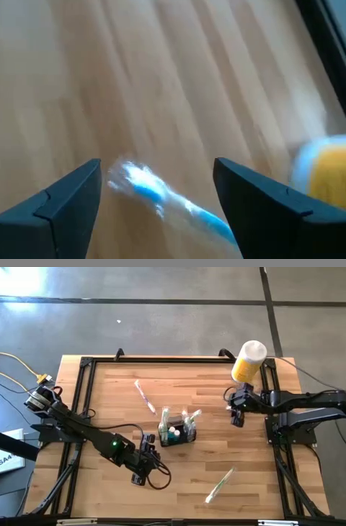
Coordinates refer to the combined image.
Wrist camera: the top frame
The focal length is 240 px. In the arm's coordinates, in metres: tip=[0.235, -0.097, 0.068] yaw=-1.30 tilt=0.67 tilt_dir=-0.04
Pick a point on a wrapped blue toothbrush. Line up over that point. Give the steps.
Wrapped blue toothbrush: pixel (152, 192)
Going straight down, the gripper lands at: (129, 176)
Gap right in the image: about 0.019 m
Gap up in the image: about -0.011 m
Image right, in the arm's axes = (cos(yaw), sin(yaw)) = (cos(-1.30), sin(-1.30)) = (0.267, -0.964)
Image up, in the arm's axes = (-sin(yaw), cos(yaw)) = (0.964, 0.267)
Move = gap right * image right + gap up * image up = 0.019 * (0.267, -0.964) + (-0.011) * (0.964, 0.267) = (-0.006, -0.021) m
New position = tip + move = (0.235, -0.097) + (-0.006, -0.021) = (0.229, -0.118) m
Length of the move = sqrt((-0.006)^2 + (-0.021)^2) = 0.022 m
Lined up already (within 0.02 m)? 0.022 >= 0.02, so no
